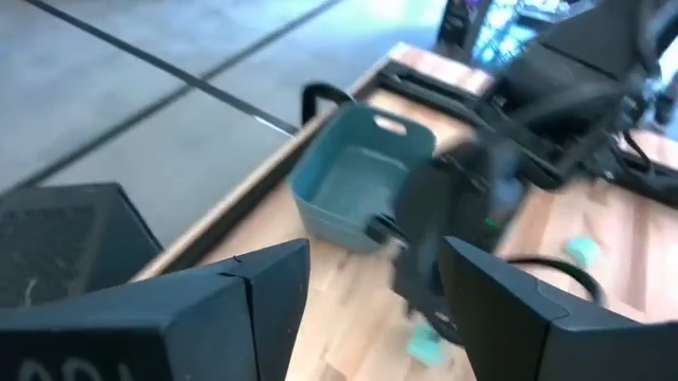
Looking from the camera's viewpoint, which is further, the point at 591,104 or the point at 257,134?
the point at 257,134

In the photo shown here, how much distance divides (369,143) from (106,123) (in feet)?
6.052

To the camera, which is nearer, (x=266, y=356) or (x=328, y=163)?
(x=266, y=356)

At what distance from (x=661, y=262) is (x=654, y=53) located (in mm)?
394

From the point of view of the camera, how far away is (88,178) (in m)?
1.571

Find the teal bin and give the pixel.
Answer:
[360, 180]

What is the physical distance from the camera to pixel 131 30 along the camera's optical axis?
2.437 meters

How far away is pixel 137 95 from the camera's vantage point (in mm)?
1975

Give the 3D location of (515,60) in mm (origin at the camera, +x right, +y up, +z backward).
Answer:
(120, 93, -236)

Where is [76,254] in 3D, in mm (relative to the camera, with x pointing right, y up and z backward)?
(-552, -126, -706)

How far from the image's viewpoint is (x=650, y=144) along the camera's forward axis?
1.963 ft

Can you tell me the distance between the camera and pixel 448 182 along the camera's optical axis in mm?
209

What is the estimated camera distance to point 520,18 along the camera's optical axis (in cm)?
231.0

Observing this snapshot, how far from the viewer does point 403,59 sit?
0.750 metres

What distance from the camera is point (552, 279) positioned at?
0.438 metres

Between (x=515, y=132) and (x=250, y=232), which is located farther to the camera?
(x=250, y=232)

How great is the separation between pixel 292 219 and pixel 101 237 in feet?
1.747

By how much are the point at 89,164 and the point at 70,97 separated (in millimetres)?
613
